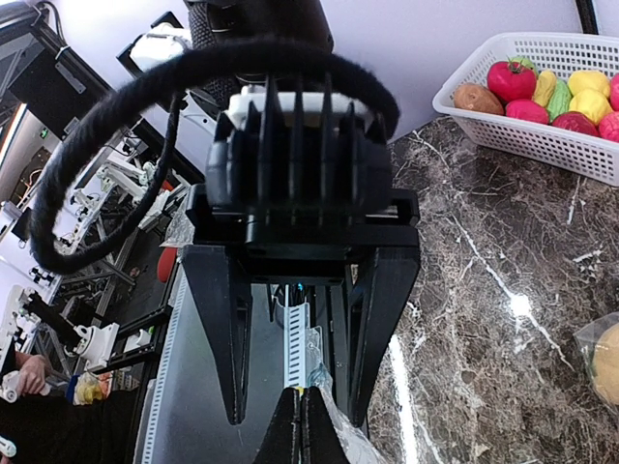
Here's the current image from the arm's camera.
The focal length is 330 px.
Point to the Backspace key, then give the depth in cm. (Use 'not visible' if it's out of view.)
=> not visible
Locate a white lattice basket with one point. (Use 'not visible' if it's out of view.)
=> 542,145
